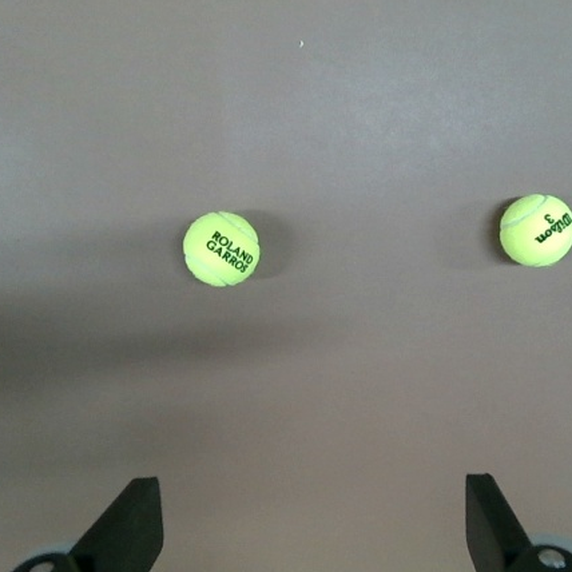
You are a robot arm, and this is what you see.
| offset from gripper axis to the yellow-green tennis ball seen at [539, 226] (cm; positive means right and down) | (+18.5, -8.7) |
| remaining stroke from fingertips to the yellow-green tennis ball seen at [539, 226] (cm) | 31.0 |
